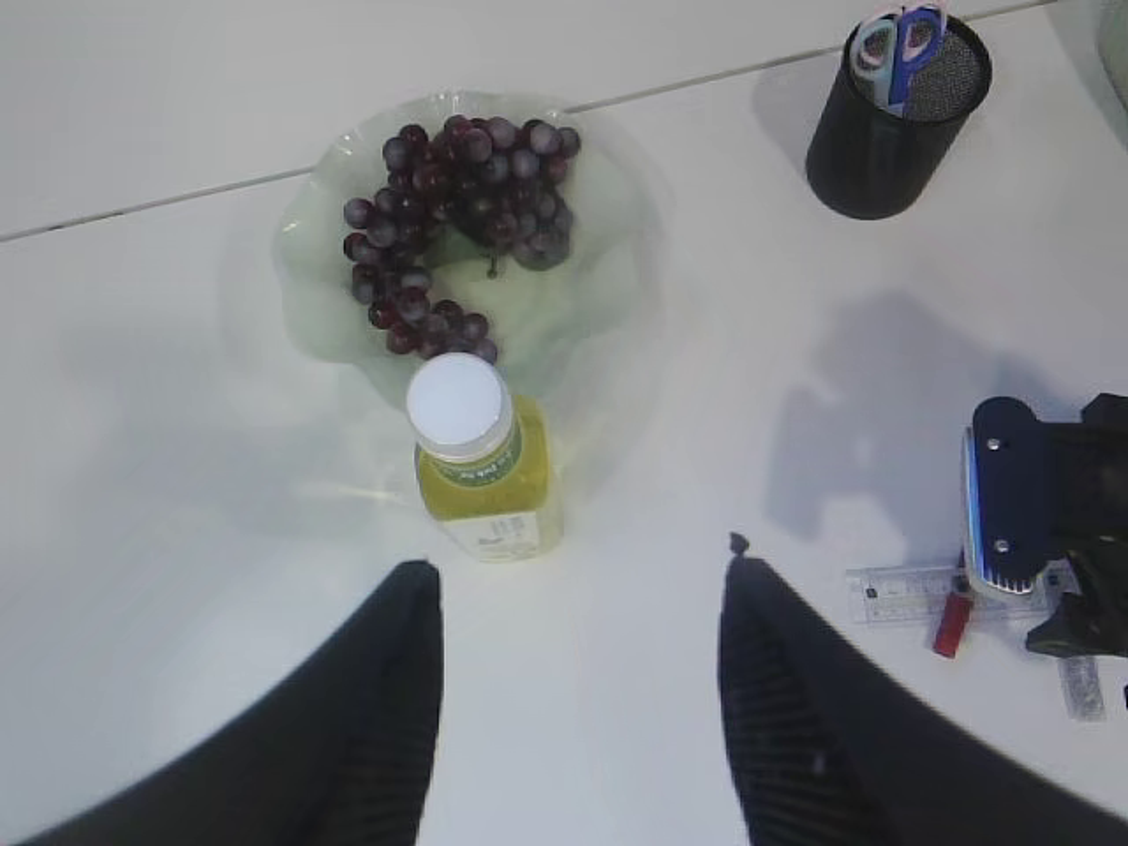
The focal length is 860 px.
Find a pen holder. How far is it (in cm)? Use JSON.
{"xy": [871, 159], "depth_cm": 53.0}
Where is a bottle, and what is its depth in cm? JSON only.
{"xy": [483, 471], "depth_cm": 36.2}
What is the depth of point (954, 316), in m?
0.559
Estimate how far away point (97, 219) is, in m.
0.615
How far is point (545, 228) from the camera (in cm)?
55.4
